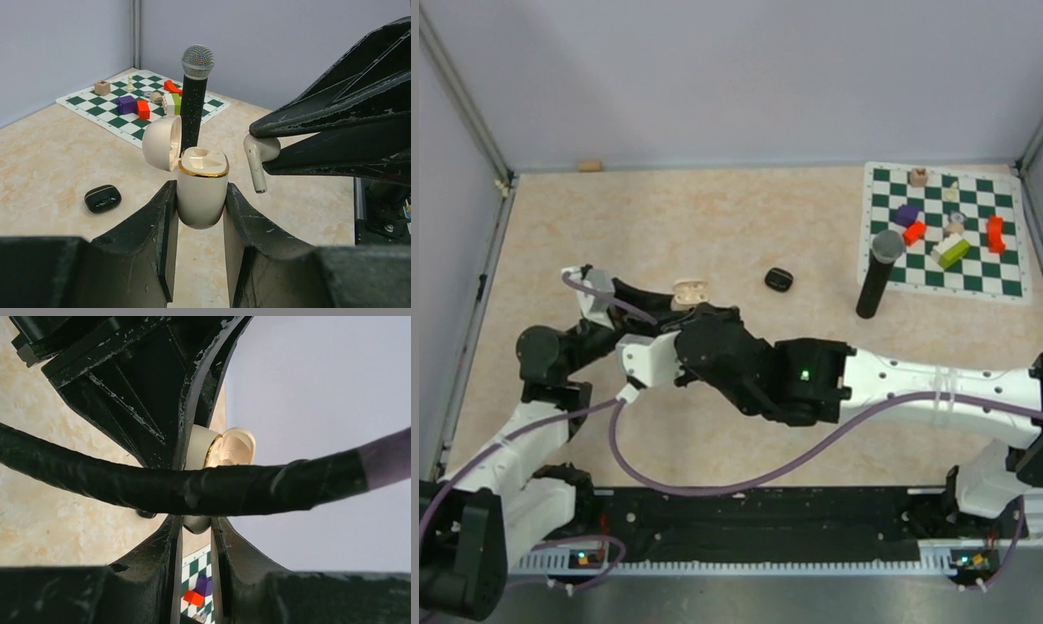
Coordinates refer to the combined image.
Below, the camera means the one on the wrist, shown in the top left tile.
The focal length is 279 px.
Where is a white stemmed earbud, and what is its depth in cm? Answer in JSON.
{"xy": [255, 165], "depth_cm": 13.1}
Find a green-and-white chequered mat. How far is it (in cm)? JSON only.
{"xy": [83, 101], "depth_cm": 70.1}
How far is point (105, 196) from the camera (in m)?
0.436
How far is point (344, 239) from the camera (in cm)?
45.8
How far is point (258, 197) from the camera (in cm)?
51.0
